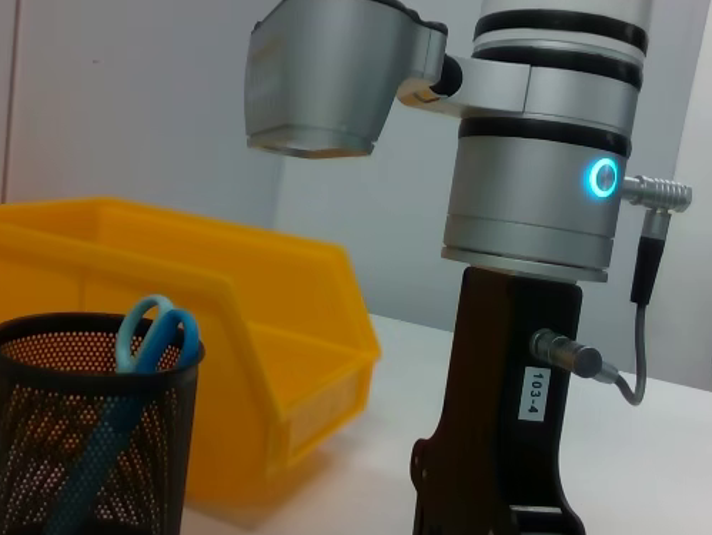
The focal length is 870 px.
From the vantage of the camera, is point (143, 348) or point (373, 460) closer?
point (143, 348)

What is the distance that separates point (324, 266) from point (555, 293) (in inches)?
10.25

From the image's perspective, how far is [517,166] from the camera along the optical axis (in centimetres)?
28.1

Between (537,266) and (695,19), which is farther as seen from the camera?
(695,19)

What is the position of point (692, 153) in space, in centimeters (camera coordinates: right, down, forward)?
(92.9, -31.6, 242.7)

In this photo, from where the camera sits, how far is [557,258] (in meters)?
0.279

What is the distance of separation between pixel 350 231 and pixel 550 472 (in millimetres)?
653

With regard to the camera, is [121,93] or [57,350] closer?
[57,350]

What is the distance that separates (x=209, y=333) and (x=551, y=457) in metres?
0.189

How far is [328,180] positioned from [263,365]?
528 mm

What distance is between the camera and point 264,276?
546mm

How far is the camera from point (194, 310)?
16.50 inches

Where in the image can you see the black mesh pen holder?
[93,451]

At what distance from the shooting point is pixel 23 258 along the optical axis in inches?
17.93

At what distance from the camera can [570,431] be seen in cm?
62.6

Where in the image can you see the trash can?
(256,324)

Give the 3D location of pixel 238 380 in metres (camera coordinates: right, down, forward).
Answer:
(-0.056, 0.054, 0.416)

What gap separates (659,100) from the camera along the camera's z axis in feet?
2.844

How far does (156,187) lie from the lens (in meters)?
0.705
